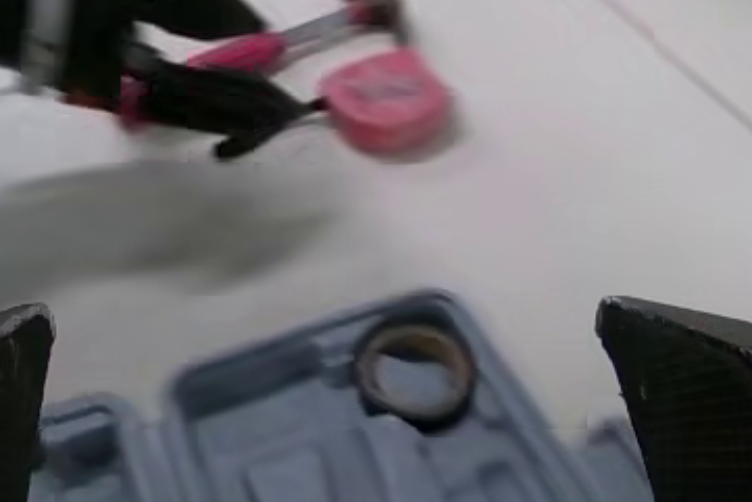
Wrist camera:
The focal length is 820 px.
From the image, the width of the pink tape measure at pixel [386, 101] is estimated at 5.7 cm.
